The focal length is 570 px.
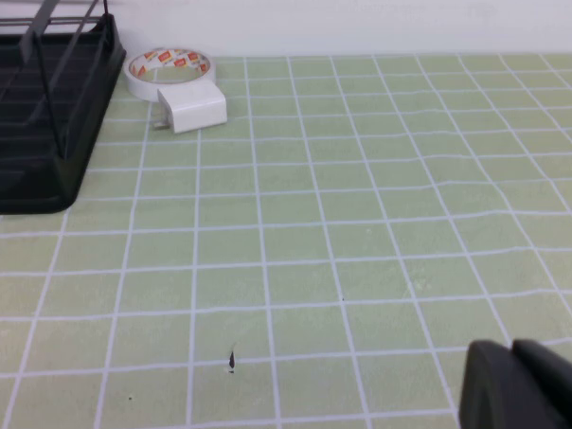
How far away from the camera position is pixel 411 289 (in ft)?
1.32

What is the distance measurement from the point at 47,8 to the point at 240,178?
0.633 ft

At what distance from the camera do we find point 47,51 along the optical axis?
0.63 metres

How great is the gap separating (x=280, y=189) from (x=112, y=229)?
141mm

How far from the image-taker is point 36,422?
313 millimetres

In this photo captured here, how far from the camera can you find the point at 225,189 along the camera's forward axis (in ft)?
1.58

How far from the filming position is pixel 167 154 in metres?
0.52

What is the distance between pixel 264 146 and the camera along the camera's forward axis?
0.54 meters

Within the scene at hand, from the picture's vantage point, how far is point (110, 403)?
0.32 metres

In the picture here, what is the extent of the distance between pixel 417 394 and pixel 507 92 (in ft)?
1.37

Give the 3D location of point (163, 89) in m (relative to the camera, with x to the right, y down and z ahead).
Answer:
(-0.120, -0.122, 0.566)

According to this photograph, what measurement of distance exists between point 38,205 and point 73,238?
43 mm

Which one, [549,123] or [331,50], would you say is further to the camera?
[331,50]

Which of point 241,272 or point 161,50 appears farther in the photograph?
point 161,50

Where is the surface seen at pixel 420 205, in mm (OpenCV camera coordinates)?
(111, -8, 477)

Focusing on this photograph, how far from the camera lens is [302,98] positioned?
2.007ft

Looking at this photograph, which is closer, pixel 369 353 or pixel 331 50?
pixel 369 353
